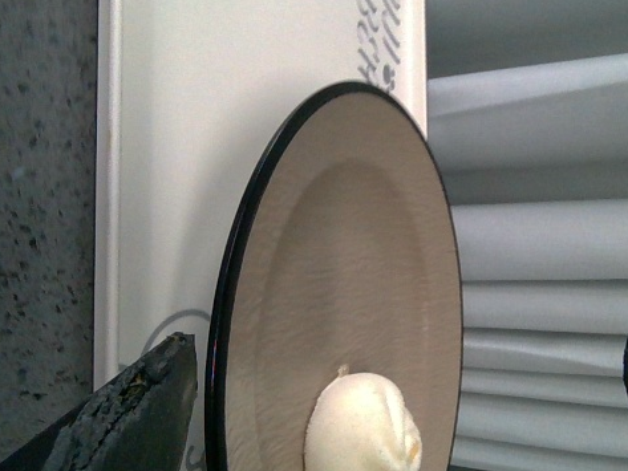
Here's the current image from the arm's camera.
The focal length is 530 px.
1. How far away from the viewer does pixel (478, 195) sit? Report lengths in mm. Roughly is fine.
456
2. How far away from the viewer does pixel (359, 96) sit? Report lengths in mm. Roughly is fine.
208
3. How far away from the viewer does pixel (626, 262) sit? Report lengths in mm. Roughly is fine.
349
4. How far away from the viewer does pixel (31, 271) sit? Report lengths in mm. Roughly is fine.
148
